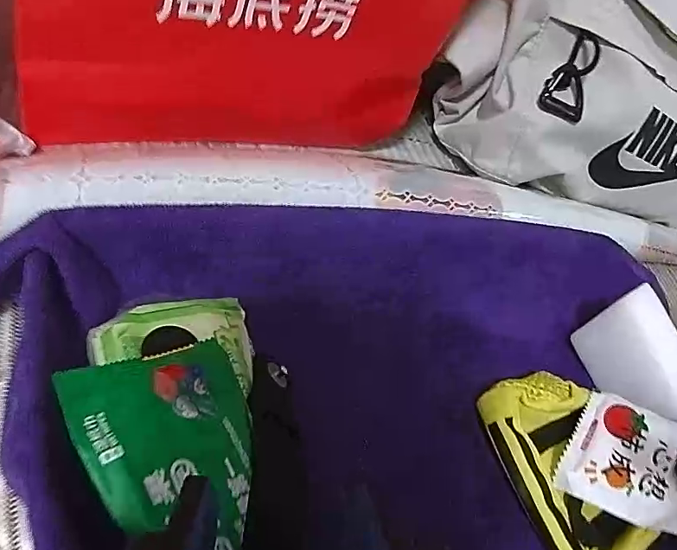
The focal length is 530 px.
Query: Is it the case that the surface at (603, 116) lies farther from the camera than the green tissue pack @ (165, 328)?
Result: yep
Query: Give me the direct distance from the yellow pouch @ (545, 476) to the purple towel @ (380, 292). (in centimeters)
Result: 11.0 cm
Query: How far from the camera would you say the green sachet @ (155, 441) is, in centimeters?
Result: 13.6 cm
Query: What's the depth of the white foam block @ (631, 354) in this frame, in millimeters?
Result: 235 mm
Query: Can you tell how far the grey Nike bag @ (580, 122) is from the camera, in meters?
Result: 0.319 m
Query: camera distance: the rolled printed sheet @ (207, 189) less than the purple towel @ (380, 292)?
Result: yep
